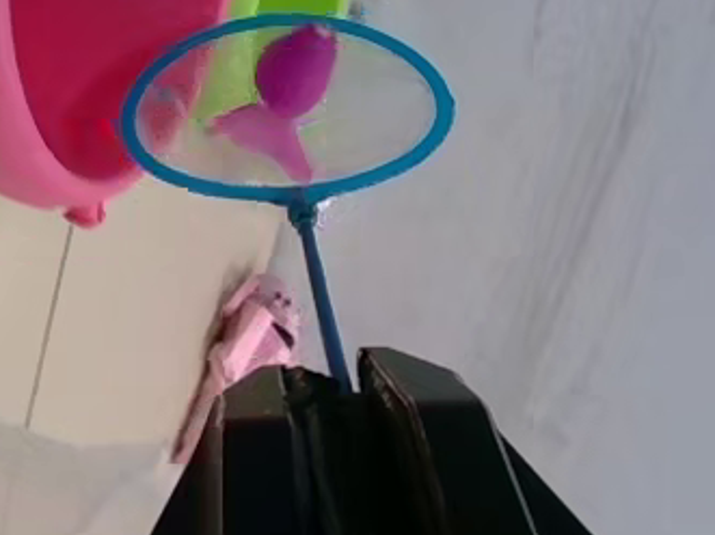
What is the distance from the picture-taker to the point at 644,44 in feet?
2.523

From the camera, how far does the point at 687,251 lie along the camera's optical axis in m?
0.751

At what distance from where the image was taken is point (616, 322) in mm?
759

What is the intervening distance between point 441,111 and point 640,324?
61.8cm

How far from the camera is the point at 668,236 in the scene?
0.756 metres

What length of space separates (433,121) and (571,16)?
0.642 metres

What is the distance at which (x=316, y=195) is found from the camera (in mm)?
172

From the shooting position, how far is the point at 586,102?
77.6 cm

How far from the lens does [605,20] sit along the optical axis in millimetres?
774

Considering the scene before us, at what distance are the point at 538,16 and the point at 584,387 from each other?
0.326 meters

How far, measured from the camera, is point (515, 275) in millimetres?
774

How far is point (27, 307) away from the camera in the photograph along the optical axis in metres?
0.354

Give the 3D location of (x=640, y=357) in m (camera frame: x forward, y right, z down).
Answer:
(0.756, 0.241, 0.078)

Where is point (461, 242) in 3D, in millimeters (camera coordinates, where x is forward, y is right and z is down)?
(783, 91, -21)

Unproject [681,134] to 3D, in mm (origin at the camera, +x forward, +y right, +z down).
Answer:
(757, 268, -109)
